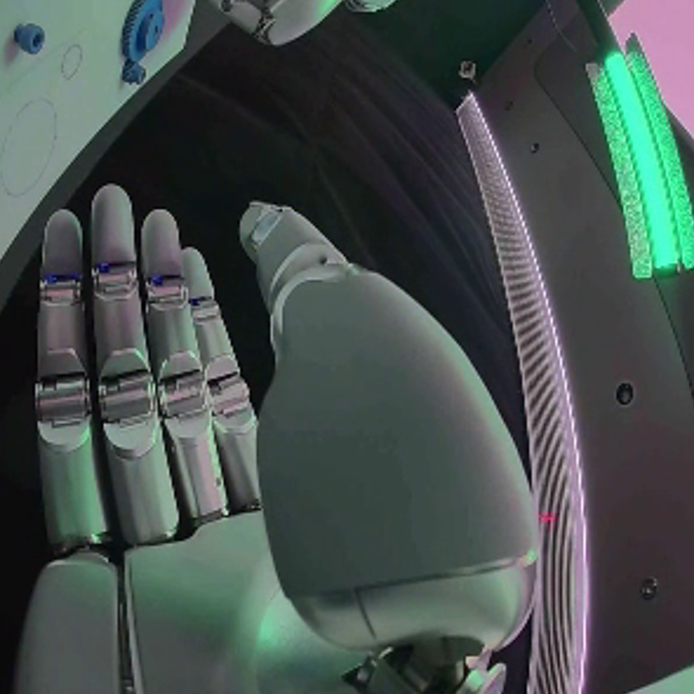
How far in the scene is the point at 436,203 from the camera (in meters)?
1.614

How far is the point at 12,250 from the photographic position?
16.5 cm

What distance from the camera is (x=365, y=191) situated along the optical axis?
112.4cm

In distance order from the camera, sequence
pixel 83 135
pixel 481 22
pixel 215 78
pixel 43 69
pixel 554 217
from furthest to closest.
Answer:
1. pixel 481 22
2. pixel 554 217
3. pixel 215 78
4. pixel 83 135
5. pixel 43 69

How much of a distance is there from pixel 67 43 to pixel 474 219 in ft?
7.415

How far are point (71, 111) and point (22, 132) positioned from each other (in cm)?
6.5

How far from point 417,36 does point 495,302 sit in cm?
222.4

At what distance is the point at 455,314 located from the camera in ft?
4.436

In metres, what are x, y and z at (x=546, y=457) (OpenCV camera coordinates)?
(1.108, 0.485, 1.548)

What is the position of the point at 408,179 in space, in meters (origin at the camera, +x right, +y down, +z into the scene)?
(0.313, -0.639, 1.448)

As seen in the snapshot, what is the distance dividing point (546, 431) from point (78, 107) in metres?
2.034

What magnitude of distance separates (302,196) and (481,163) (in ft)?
7.811

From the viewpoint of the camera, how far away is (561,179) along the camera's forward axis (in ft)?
5.948

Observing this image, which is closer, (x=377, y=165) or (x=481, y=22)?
(x=377, y=165)

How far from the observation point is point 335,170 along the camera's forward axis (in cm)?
103.1

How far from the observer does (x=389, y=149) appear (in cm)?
142.1

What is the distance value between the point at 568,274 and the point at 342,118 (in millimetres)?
1508

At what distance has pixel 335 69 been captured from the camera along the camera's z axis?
4.427 ft

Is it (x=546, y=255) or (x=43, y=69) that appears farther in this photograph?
(x=546, y=255)

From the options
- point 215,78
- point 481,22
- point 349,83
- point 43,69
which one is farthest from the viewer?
point 481,22

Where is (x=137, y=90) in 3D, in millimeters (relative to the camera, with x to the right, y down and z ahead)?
(-255, -263, 286)

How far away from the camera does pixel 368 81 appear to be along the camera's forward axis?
62.46 inches
